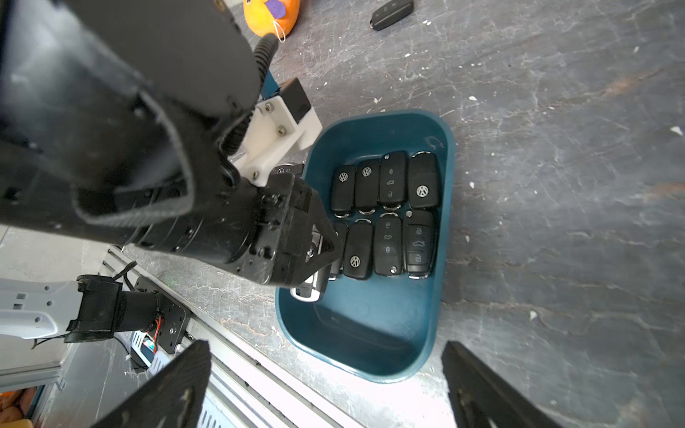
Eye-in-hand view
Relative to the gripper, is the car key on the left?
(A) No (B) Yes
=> B
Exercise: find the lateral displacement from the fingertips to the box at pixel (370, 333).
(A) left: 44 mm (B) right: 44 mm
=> B
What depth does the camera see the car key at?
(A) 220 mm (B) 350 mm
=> A
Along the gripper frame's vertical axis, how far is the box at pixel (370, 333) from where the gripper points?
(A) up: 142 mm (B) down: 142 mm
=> B
